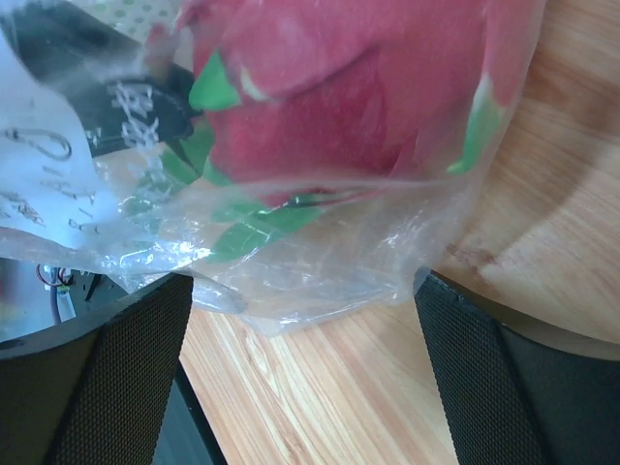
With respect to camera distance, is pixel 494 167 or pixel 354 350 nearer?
pixel 494 167

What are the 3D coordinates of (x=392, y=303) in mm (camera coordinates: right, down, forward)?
(38, 32, 164)

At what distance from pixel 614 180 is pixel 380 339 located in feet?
0.34

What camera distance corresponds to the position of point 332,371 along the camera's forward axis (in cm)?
18.4

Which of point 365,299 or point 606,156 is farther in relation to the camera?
point 365,299

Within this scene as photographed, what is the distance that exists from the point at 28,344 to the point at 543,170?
15.5 centimetres

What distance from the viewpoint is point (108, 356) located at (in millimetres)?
87

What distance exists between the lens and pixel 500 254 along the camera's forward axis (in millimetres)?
136

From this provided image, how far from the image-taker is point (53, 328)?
90 mm

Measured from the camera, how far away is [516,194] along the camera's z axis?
0.436ft

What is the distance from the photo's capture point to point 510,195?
0.441 feet

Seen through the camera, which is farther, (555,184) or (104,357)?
(555,184)

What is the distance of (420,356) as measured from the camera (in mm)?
155

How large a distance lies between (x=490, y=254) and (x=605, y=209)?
0.122 feet

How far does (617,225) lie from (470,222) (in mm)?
44

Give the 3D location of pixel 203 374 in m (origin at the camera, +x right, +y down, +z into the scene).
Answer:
(-0.070, 0.098, 0.256)

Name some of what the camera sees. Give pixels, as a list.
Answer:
- fruit (339, 97)

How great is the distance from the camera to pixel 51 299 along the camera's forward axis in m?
0.45
